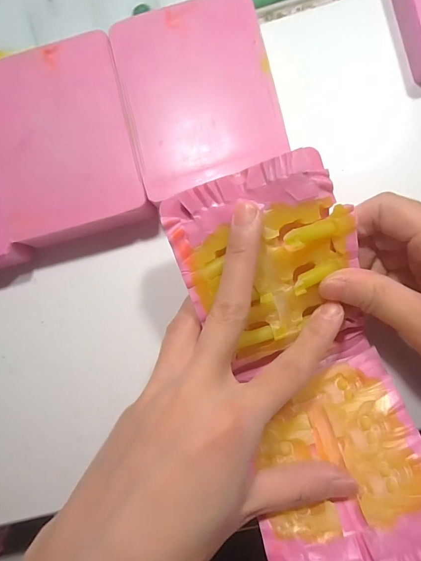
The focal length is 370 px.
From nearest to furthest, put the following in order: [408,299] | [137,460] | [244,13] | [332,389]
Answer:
[137,460] → [408,299] → [332,389] → [244,13]

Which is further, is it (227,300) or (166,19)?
(166,19)

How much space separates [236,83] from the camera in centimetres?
20.0

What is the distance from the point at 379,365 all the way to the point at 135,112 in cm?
18.3

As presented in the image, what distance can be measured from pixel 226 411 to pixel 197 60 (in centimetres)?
18.0

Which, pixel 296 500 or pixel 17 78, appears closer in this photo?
pixel 296 500

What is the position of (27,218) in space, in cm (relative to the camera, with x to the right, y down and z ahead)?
(-10.0, -3.3, 20.9)

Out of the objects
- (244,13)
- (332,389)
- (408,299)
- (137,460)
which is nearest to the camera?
(137,460)

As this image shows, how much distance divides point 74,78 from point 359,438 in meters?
0.237

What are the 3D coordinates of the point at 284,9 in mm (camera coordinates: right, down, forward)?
(45, -163, 228)

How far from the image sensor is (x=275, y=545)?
14.7 cm

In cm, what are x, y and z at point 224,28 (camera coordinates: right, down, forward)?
(0.8, -13.3, 20.2)

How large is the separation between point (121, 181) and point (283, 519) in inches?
7.22

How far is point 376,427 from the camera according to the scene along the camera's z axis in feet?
0.534

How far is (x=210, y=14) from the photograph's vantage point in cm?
20.3

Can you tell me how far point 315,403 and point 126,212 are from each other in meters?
0.142

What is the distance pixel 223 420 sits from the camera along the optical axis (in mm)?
135

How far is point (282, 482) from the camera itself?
0.478 feet

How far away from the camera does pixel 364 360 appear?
178mm

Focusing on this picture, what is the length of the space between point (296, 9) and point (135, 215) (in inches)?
6.35

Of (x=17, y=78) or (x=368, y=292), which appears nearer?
(x=368, y=292)

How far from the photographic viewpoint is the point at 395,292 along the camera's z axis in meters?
0.160

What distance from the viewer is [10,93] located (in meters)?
0.213
